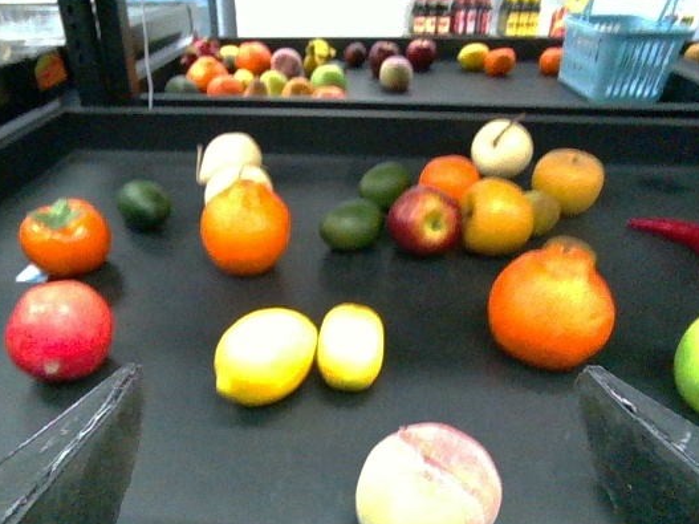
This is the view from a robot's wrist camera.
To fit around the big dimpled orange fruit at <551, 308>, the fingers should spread 10.2 cm.
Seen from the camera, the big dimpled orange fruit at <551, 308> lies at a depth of 42.4 cm.
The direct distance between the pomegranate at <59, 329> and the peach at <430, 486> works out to 30.2 cm.
